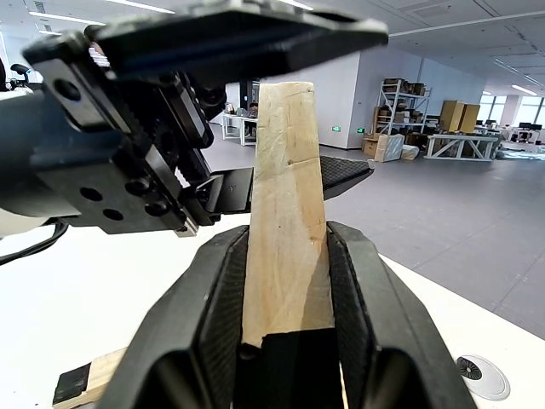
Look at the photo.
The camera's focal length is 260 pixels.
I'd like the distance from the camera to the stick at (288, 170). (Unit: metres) 0.107
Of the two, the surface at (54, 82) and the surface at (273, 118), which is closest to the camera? surface at (54, 82)
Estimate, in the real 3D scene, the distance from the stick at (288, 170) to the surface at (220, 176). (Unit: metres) 0.065
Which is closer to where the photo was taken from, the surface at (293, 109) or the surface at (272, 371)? surface at (272, 371)
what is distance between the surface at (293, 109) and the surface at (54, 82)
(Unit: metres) 0.090
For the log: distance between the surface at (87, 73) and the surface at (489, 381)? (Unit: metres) 0.420
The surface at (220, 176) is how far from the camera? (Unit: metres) 0.158
